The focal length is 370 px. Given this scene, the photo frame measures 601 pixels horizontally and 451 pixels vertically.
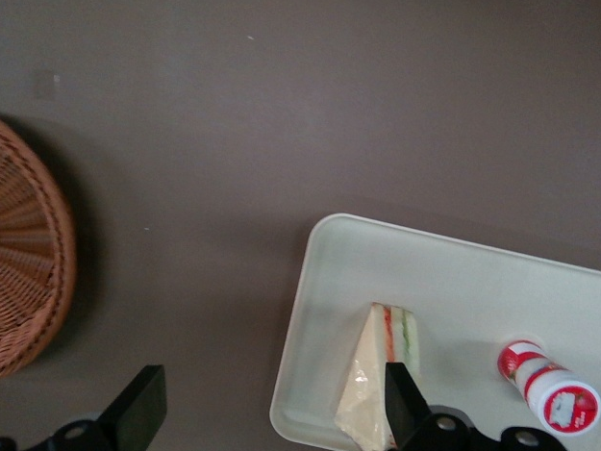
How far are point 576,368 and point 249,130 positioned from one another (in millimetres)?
431

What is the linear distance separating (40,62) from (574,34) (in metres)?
0.523

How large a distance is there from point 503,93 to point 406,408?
0.354 metres

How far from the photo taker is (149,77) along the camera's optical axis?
37.7 cm

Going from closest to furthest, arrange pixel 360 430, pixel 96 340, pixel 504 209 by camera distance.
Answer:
1. pixel 360 430
2. pixel 504 209
3. pixel 96 340

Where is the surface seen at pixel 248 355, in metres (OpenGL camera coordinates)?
(-0.058, -0.145, -0.412)

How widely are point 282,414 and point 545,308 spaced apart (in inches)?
12.15

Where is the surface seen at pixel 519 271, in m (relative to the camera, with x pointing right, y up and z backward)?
(0.229, -0.048, -0.386)

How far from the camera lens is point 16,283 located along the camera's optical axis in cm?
39.6

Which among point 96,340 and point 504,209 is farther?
point 96,340

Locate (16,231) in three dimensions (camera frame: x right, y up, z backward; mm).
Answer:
(-299, -6, -390)

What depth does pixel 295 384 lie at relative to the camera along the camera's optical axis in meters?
0.412

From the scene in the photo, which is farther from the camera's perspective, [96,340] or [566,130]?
[96,340]

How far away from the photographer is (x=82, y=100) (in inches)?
15.04

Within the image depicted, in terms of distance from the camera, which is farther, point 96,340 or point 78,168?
point 96,340

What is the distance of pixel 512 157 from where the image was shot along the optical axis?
372 mm

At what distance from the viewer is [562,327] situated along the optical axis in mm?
392

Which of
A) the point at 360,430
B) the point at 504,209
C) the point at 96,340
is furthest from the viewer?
the point at 96,340

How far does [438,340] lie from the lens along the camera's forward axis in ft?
1.311

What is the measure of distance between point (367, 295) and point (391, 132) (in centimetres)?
17.0

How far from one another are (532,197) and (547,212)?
23mm

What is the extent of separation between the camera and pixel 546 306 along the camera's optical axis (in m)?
0.389

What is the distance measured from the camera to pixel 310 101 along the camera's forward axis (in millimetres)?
373
